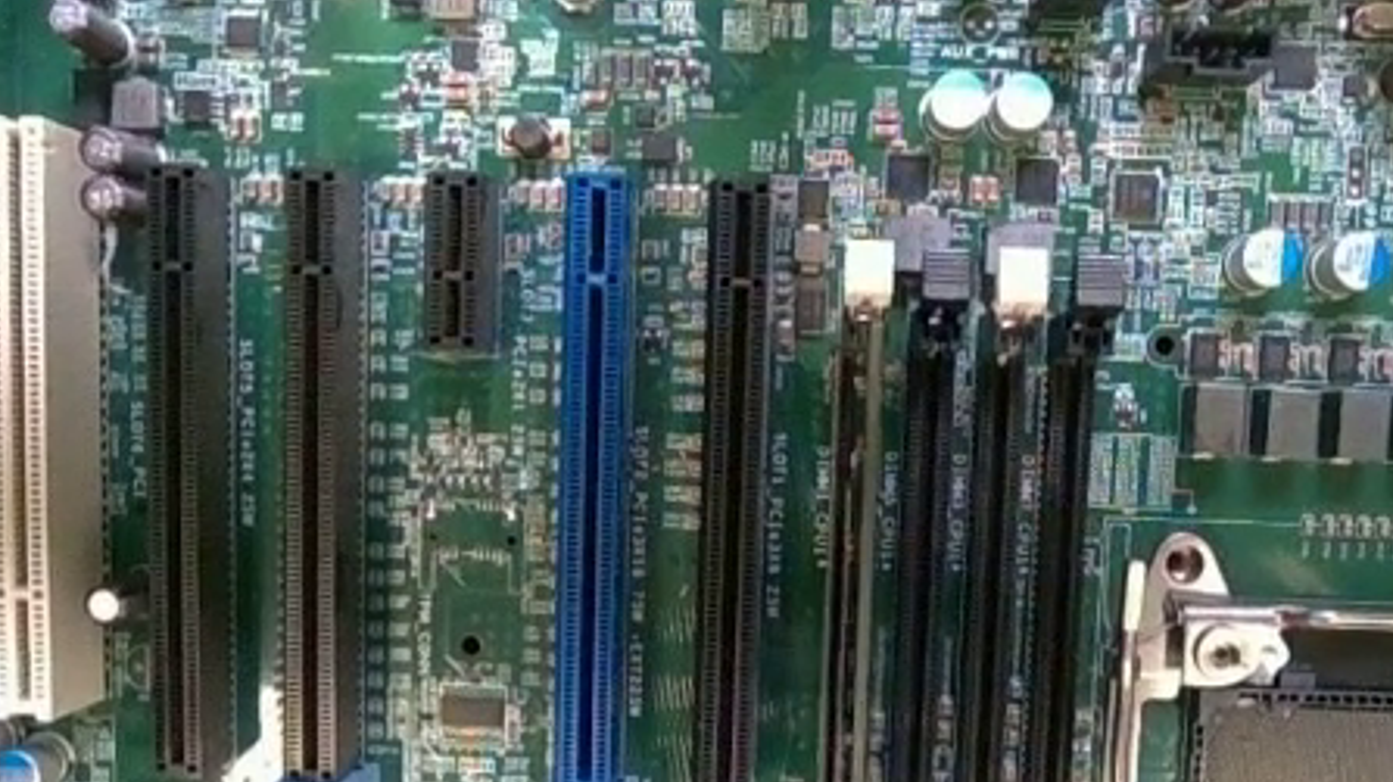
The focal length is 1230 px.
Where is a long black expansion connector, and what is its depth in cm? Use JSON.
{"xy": [188, 322], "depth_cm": 17.4}
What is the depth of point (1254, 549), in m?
0.182
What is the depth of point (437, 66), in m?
0.179
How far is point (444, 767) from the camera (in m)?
0.188
